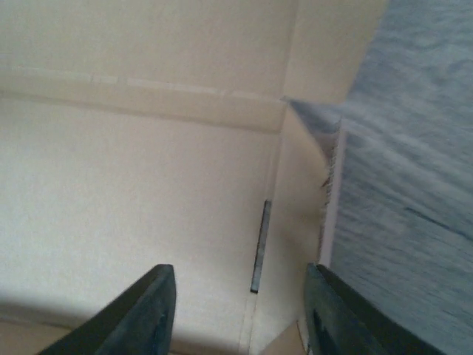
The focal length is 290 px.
With respect to the gripper tips, the lateral displacement of the box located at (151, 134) is 5 centimeters left.
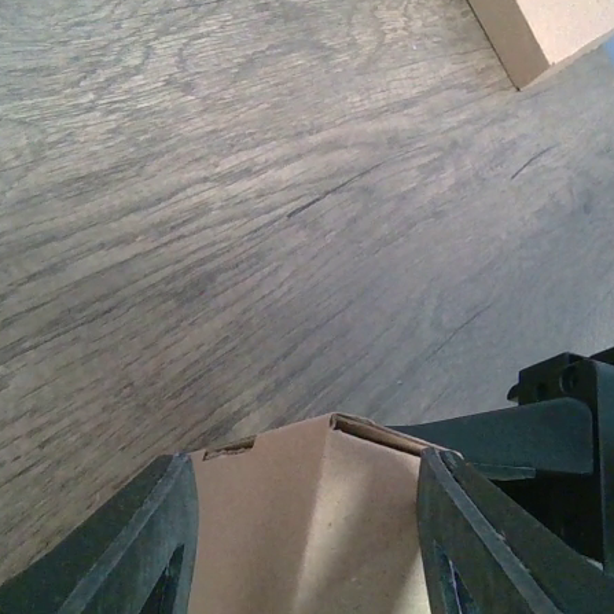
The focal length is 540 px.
With respect to the gripper tips, the lateral displacement of the box located at (547, 8) is 18 centimeters right.
